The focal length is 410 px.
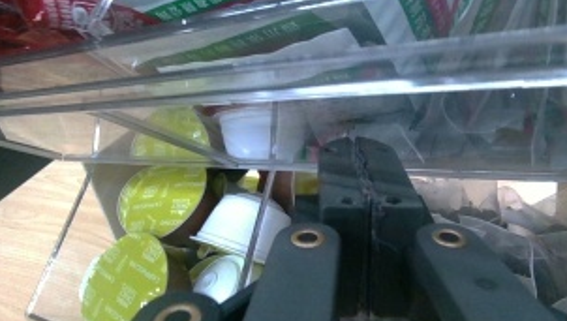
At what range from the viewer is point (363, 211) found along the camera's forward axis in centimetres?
7.9

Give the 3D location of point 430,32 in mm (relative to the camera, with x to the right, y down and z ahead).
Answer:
(40, -34, 106)

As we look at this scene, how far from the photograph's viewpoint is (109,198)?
25.8cm

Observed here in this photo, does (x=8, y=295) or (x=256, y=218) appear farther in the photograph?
(x=8, y=295)

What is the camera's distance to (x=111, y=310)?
0.194m

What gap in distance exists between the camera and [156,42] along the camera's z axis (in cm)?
10.1

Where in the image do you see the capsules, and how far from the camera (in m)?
(162, 201), 0.220 m

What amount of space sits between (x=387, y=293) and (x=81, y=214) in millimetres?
216

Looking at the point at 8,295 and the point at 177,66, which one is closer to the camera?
the point at 177,66

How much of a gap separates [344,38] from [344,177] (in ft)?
0.104

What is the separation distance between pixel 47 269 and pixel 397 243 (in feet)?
0.730

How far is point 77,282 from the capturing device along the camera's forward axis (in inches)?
9.37

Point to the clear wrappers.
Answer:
(522, 237)

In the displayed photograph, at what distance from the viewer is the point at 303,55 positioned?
0.280 ft

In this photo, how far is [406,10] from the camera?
0.314 ft

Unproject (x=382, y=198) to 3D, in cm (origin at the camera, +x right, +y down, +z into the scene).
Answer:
(2.0, 0.8, 8.2)

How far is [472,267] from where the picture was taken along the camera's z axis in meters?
0.062

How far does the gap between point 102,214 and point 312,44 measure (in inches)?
8.41

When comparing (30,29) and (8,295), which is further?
(8,295)
